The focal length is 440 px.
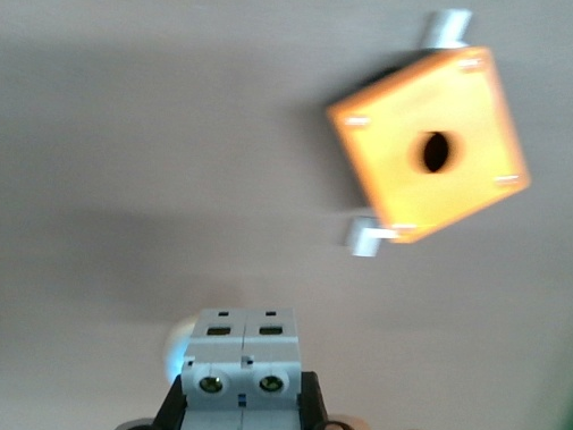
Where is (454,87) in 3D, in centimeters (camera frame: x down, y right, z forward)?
(-6.0, 7.9, 21.2)

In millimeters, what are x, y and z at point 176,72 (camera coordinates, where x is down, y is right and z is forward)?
(-84, -65, 259)

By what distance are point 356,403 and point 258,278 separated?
0.141 metres

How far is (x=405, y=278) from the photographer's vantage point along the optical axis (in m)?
0.316

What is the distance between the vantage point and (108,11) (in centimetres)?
24.6

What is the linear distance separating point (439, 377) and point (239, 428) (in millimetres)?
269

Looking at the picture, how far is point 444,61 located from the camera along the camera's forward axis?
0.210 meters

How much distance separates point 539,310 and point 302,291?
0.599 feet

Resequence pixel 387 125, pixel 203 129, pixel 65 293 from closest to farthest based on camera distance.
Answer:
pixel 387 125 → pixel 203 129 → pixel 65 293

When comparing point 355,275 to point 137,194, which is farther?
point 355,275

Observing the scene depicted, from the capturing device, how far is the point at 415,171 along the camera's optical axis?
224mm

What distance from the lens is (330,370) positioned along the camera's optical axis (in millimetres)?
340

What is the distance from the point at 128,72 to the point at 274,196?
4.52 inches

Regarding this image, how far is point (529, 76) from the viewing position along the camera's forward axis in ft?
0.898

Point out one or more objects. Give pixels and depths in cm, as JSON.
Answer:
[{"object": "circuit breaker", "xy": [243, 416], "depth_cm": 13.2}]

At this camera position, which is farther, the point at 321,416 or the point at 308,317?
the point at 308,317

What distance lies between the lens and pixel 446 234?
12.06 inches

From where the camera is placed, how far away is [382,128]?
216mm
